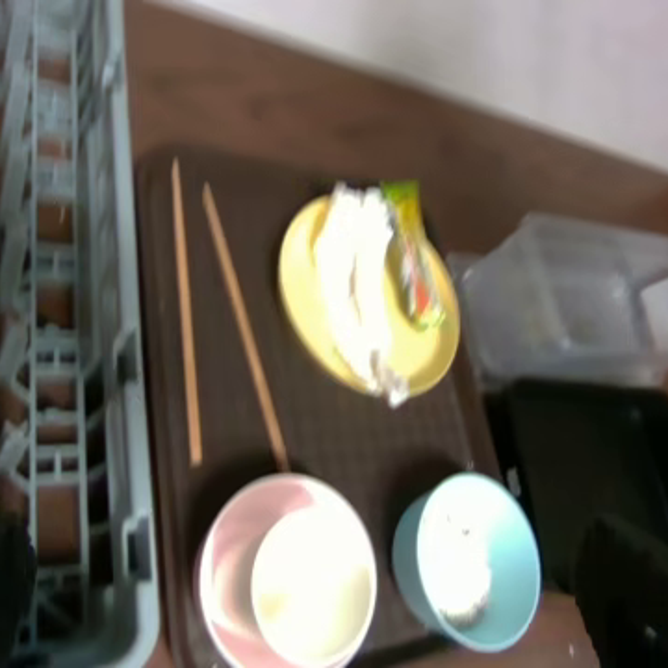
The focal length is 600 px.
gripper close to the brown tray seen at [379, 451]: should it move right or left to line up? right
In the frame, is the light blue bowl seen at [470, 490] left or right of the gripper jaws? right
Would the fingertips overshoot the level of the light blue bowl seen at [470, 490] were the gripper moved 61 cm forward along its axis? Yes.
